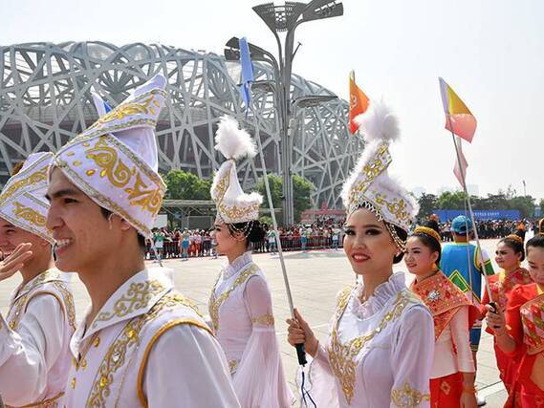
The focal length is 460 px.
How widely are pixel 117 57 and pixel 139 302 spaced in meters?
70.7

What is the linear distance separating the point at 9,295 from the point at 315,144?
7161 cm

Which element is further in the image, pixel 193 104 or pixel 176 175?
pixel 193 104

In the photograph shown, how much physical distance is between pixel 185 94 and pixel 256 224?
6558 cm

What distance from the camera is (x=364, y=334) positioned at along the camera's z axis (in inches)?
85.7

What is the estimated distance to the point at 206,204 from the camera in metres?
49.6

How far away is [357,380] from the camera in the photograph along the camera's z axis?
2.10m

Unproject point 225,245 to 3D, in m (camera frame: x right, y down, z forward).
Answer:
(-0.37, 0.32, 3.64)

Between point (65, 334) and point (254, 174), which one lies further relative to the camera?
point (254, 174)

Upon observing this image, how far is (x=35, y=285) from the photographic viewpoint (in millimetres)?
2364

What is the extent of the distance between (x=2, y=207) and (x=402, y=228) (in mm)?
2146

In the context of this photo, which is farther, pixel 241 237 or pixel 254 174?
pixel 254 174

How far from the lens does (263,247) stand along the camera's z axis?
25063 mm

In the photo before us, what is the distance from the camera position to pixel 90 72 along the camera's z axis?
62130 millimetres

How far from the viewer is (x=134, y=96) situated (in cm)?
165

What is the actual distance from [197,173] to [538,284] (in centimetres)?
6579

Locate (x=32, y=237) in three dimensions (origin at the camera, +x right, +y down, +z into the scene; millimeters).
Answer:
(-1326, 186, 2609)

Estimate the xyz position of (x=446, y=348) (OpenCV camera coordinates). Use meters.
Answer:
(1.22, 1.01, 3.22)

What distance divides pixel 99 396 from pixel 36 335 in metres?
0.96

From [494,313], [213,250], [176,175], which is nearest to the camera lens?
[494,313]

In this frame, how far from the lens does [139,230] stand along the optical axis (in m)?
1.50

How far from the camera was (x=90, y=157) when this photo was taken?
147 cm

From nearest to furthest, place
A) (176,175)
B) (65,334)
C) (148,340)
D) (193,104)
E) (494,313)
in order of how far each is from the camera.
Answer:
(148,340), (65,334), (494,313), (176,175), (193,104)
